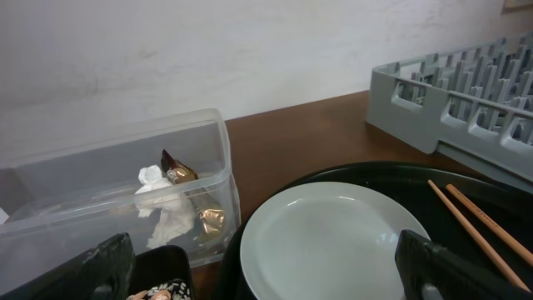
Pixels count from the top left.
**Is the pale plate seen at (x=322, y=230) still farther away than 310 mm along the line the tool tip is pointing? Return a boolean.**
False

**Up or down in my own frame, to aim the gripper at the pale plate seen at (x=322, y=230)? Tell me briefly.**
Go down.

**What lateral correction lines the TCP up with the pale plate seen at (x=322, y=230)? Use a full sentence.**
The left-right offset of the pale plate seen at (x=322, y=230) with respect to the end effector is 6.4 cm to the right.

